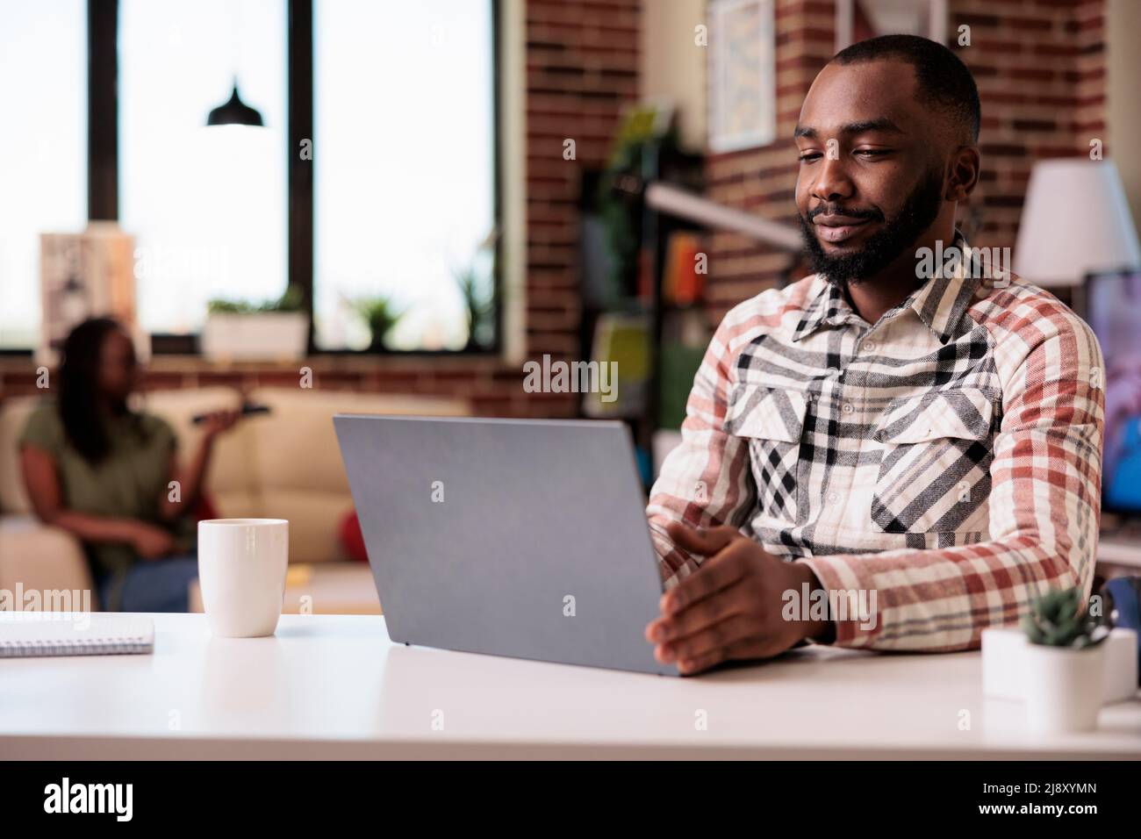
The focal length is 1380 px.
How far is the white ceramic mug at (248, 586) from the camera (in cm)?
130.4
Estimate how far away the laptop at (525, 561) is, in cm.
113.0
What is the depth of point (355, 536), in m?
4.328
